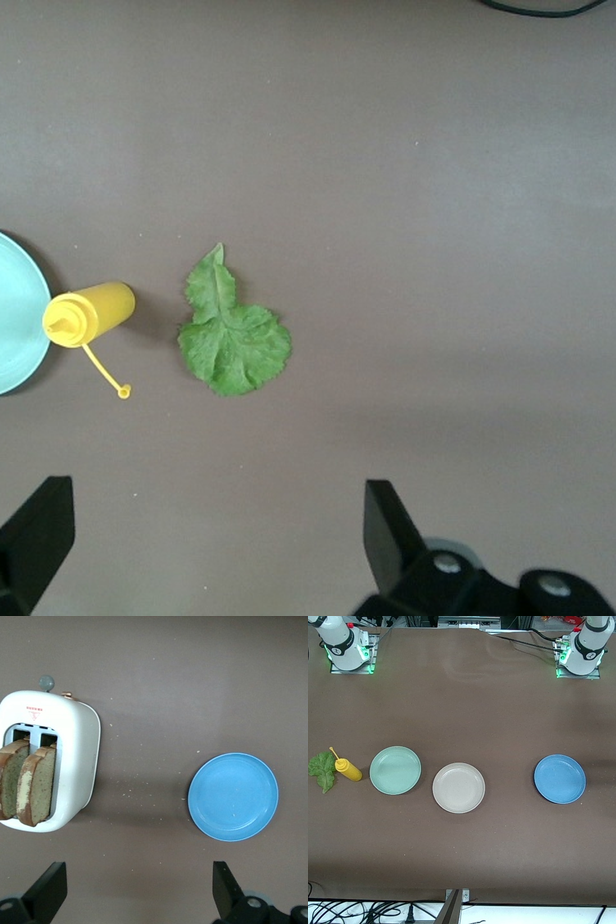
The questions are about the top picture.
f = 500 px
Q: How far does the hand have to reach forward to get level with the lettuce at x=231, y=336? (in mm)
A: 395
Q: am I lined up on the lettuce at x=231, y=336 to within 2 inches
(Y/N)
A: Y.
